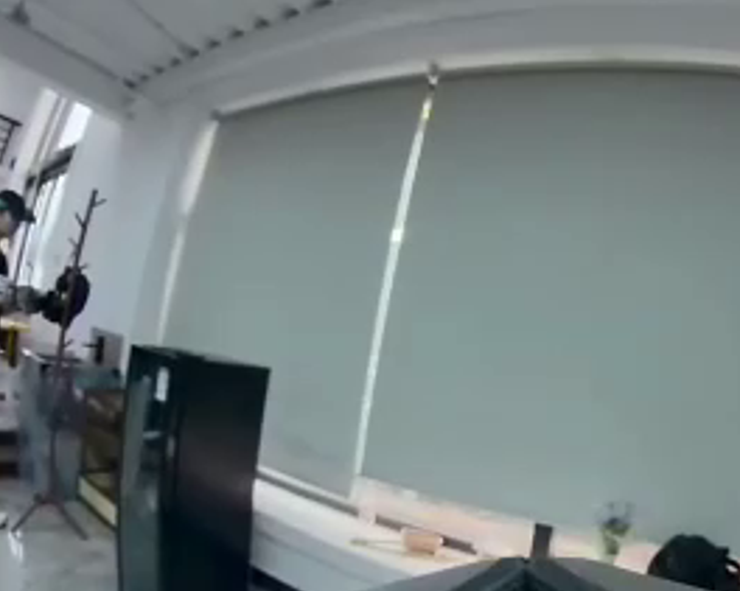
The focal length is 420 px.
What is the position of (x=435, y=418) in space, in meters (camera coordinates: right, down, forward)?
(0.244, 0.484, 1.612)

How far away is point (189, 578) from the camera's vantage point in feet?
4.382

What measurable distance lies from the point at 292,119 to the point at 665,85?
6.384 ft

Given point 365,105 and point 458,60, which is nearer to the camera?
point 458,60

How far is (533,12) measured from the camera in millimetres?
1561

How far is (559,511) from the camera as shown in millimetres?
1265

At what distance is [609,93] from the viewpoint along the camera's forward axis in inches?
57.93

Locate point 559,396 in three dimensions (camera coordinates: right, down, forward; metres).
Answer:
(0.653, 0.354, 1.353)

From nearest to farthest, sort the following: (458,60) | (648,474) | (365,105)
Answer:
(648,474), (458,60), (365,105)

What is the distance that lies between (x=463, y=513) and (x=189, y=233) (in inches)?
93.43

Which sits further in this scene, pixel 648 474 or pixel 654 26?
pixel 654 26

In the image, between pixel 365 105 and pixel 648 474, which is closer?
pixel 648 474

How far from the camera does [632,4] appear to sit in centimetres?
129.9

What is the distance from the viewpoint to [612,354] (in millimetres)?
1275

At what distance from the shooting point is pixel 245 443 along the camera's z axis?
1.563 m

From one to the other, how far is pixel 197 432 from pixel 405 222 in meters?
1.159

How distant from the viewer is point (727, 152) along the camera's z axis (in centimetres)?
116.4

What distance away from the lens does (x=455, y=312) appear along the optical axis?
1.653 meters

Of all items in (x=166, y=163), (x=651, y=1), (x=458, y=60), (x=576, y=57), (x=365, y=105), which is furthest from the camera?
(x=166, y=163)

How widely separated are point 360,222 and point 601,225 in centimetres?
108.3

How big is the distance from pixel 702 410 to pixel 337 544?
57.23 inches

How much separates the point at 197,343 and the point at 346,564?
5.189ft

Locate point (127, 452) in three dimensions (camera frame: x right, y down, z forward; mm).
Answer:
(-917, 537, 1500)
